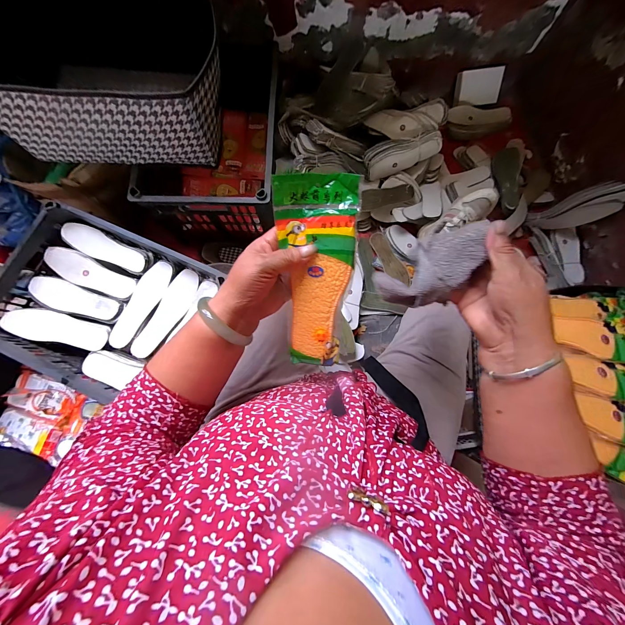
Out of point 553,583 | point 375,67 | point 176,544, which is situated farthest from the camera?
point 375,67

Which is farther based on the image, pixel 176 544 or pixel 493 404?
pixel 493 404

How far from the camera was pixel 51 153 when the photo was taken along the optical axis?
59.1cm

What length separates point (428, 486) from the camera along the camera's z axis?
0.216m

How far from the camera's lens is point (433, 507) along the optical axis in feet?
0.661

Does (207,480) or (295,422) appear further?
(295,422)

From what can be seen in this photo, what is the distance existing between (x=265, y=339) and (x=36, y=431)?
840 millimetres

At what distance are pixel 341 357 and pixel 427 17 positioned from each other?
1054mm

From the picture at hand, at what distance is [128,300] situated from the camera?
64.8 cm

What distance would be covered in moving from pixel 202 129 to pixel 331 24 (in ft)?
1.834

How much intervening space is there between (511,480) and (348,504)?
0.644 feet

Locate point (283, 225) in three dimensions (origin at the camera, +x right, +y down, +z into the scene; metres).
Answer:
(-0.032, -0.094, 0.288)

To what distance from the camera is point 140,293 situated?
2.130 feet

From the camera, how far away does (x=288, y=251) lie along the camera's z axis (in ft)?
0.918

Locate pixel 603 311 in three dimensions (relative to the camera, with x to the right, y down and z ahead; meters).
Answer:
(0.574, -0.002, 0.526)

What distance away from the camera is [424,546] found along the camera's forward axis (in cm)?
16.8

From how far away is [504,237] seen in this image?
9.71 inches

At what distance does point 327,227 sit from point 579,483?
328mm

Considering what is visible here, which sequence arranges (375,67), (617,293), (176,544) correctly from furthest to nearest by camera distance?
(375,67)
(617,293)
(176,544)

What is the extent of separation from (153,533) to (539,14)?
152.2 cm

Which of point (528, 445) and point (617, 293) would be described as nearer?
point (528, 445)

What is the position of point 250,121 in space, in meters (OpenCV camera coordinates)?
(-0.210, -0.652, 0.908)

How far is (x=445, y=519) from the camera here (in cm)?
19.6
